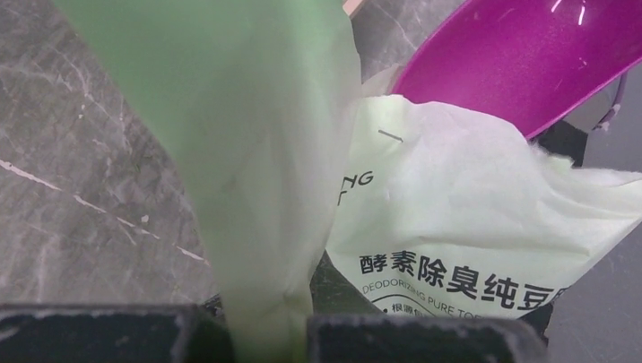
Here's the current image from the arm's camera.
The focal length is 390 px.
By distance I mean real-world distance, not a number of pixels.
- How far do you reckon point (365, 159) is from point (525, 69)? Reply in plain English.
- Close to 8.0 centimetres.
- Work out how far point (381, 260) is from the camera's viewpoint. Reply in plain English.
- Roughly 14.9 centimetres from the viewpoint.
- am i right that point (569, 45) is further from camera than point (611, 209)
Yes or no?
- yes
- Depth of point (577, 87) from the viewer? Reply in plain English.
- Approximately 15.2 centimetres.
